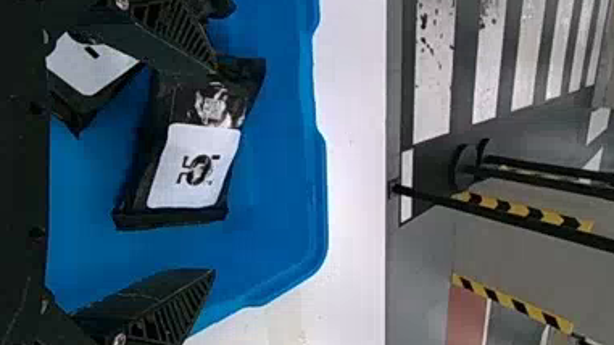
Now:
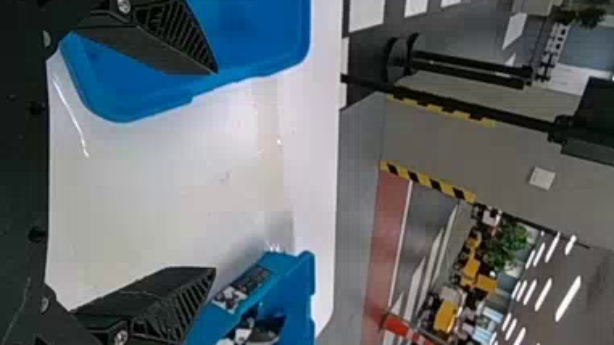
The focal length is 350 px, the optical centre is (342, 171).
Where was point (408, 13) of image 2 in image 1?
[476, 120]
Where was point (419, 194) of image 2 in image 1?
[501, 311]
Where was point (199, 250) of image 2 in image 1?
out of view
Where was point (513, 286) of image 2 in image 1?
out of view
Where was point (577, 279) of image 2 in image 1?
out of view
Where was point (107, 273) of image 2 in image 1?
out of view
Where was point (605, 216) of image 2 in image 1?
out of view
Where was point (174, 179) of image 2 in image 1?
out of view
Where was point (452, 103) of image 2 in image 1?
[532, 224]
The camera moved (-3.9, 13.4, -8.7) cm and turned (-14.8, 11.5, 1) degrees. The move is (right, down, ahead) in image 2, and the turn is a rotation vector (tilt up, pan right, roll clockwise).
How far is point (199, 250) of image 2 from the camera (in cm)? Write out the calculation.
Same point in image 1: out of view, so can't triangulate
Depth by eye ≈ 45.8 cm
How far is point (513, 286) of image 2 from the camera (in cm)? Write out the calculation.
Same point in image 1: out of view, so can't triangulate
Depth by eye ≈ 925.9 cm
